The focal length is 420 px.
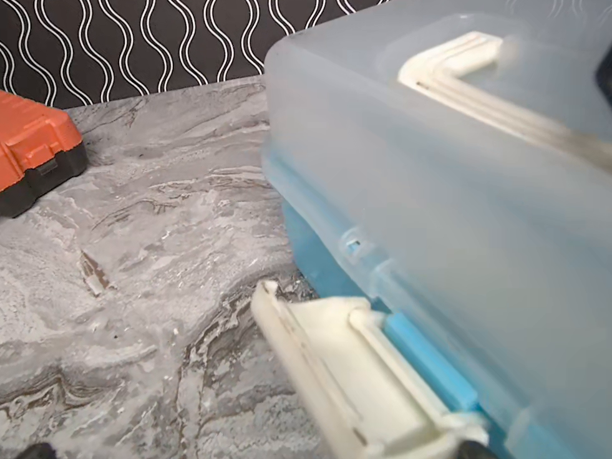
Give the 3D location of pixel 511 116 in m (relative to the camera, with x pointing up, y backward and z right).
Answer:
(0.027, -0.107, 0.049)

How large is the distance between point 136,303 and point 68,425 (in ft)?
0.225

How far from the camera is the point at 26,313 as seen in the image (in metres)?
0.248

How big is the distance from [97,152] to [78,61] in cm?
20.5

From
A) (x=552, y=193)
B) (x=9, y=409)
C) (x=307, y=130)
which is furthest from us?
(x=9, y=409)

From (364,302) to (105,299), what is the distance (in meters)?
0.177

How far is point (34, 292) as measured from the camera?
0.852ft

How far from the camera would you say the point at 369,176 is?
14.4 centimetres

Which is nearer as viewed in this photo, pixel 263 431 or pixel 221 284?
pixel 263 431

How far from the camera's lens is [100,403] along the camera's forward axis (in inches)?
8.06

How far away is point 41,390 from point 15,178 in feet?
0.593

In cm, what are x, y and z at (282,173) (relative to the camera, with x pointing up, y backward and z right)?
(2.7, -20.8, -1.3)

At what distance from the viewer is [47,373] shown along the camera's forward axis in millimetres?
219

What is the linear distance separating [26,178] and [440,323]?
13.28 inches

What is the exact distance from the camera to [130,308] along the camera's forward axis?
0.804 feet

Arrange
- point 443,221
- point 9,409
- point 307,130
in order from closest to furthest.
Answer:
point 443,221
point 307,130
point 9,409

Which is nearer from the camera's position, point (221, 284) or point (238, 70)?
point (221, 284)

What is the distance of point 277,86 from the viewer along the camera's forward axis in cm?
18.7

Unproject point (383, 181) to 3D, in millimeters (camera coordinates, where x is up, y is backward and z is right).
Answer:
(15, -138, 24)

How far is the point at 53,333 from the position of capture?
9.33 inches

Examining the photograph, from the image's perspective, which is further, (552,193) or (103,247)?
(103,247)

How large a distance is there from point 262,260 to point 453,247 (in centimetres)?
15.6

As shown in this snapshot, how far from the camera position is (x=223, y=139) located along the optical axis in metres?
0.379
